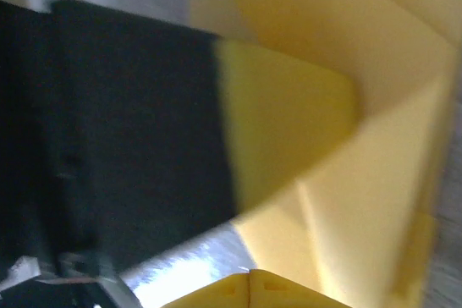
Along the gripper's forward direction, how far do the fingertips have left to the folded paper located at <380, 197>? Reply in plain English.
Close to 0.8 cm.
Aligning with the folded paper located at <380, 197>. Lateral correction? Vertical correction? Reply in plain English.
Adjust 3.6 cm to the right and 2.5 cm up.
